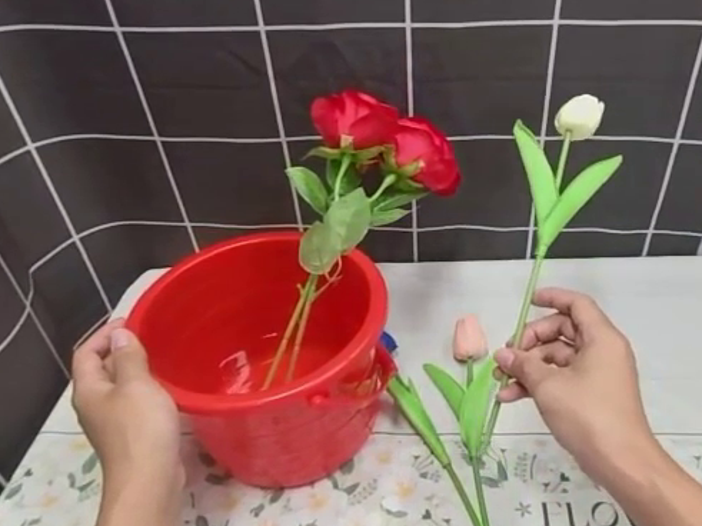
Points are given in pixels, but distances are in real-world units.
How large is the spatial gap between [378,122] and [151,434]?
30.0 cm

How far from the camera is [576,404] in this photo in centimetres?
38.1

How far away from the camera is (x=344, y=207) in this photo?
537 millimetres

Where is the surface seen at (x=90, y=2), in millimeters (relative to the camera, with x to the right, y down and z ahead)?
(-216, -241, 556)

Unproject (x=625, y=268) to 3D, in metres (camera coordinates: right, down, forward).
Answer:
(0.292, 0.007, 0.695)

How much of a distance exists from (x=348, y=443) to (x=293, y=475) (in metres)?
0.05

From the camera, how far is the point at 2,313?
622 millimetres

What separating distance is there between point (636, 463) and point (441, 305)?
1.167ft

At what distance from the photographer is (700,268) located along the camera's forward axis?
0.68m

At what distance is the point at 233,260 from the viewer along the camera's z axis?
0.56 m

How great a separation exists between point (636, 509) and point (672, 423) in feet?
0.76

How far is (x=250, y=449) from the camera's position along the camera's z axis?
0.55 meters

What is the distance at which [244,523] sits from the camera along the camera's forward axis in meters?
0.55

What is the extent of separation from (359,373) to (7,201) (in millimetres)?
381

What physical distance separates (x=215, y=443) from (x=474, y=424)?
0.675 ft

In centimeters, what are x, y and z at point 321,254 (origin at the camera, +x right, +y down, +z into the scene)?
(-2.3, -0.8, 53.7)

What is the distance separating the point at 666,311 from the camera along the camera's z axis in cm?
64.5

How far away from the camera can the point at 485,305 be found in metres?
0.70
